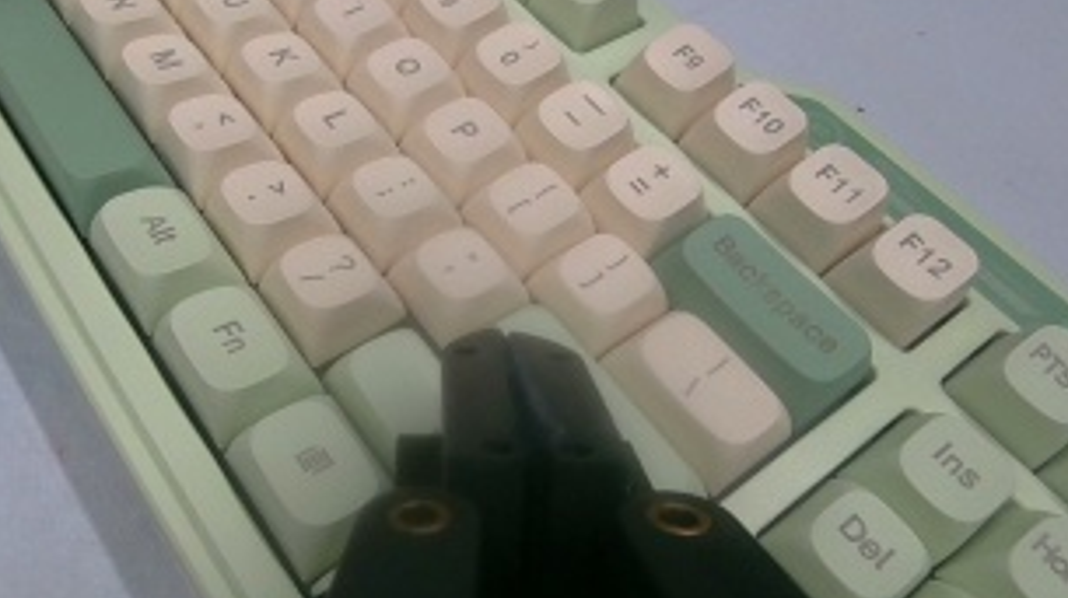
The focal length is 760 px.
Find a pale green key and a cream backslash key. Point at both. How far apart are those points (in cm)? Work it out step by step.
Pale green key: at (390, 386), depth ≈ 11.1 cm
Cream backslash key: at (698, 396), depth ≈ 11.4 cm
Difference across the image ≈ 4.6 cm
Depth difference = 11.4 - 11.1 = 0.3 cm
Total distance = √(difference across the image² + depth difference²) = √(4.6² + 0.3²) = 4.6 cm
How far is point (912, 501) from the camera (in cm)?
10.9
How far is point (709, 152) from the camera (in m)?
0.140
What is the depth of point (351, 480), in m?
0.103
